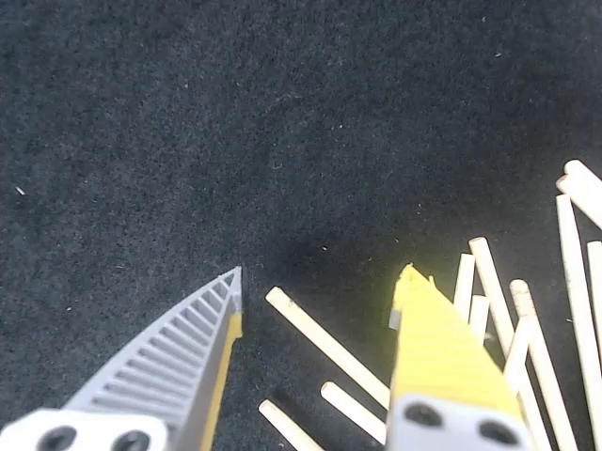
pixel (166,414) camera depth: 7.9 centimeters
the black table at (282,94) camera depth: 14.0 centimeters
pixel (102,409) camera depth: 7.8 centimeters
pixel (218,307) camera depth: 11.4 centimeters
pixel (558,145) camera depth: 14.5 centimeters
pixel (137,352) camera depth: 9.4 centimeters
